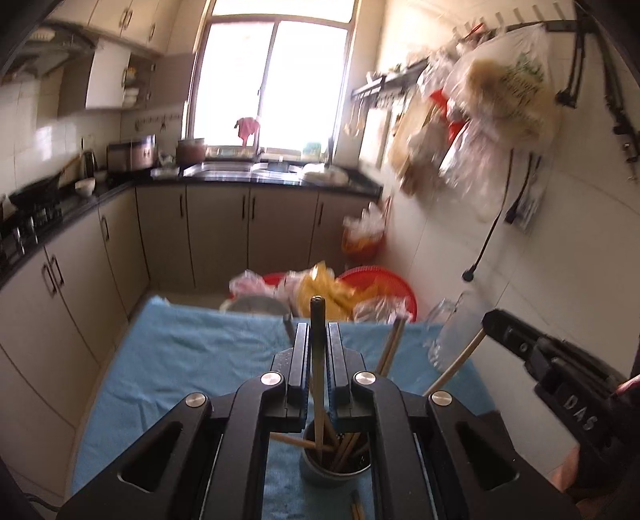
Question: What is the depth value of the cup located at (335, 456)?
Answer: 21.9 cm

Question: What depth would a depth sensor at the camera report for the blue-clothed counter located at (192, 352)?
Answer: 37.2 cm

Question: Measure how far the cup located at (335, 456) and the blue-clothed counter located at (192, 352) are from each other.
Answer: 29.2 cm

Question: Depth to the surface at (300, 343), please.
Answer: 10.3 cm

